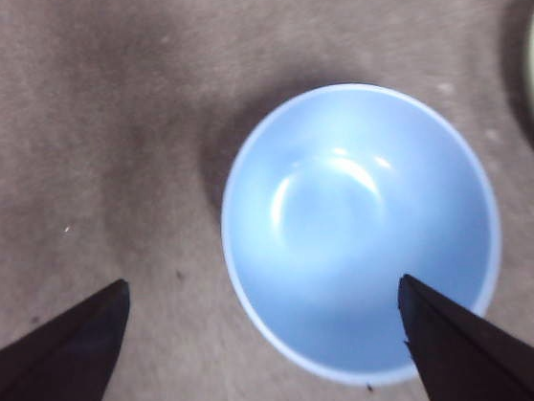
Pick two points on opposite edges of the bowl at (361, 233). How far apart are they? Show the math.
Physical span: about 14.0 cm
Edge pixels: (254, 324), (461, 137)
Apparent span = sqrt((461 - 254)^2 + (324 - 137)^2) = 279 px
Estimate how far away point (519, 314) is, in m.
0.274
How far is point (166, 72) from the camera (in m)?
0.253
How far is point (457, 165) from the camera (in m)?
0.228
